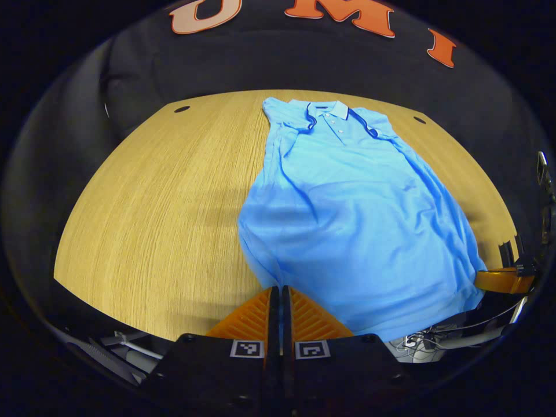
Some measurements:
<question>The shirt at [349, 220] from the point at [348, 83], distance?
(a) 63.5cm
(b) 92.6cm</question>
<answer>(a)</answer>
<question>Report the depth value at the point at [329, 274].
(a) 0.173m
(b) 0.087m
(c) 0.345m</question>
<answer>(a)</answer>
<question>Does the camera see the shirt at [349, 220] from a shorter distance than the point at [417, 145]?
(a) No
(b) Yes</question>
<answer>(b)</answer>
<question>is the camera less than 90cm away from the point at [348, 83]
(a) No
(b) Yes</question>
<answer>(b)</answer>
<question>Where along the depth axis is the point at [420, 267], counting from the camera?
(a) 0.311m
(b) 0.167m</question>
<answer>(b)</answer>
